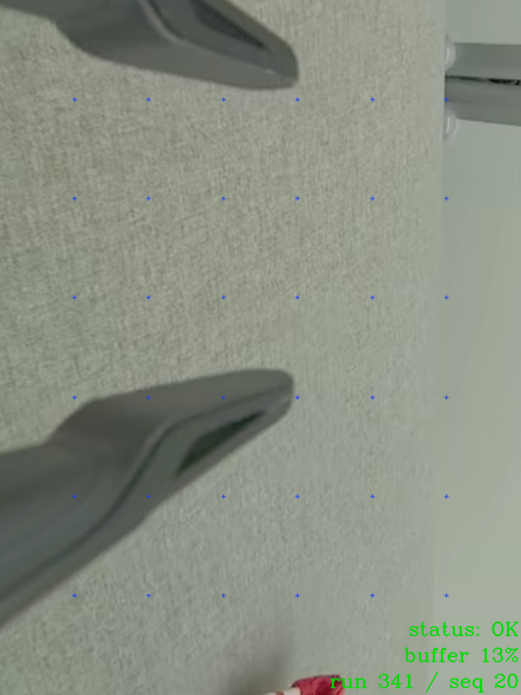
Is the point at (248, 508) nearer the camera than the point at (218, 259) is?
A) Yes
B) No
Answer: B
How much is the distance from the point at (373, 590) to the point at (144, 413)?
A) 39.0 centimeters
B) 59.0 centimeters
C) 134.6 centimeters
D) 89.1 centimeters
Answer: A
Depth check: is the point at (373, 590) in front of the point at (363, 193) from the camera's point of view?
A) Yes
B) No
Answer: B
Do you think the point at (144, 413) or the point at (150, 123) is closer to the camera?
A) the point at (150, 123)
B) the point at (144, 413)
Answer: B
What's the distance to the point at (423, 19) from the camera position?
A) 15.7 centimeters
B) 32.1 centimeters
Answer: B
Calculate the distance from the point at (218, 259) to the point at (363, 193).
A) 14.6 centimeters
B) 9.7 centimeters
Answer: B
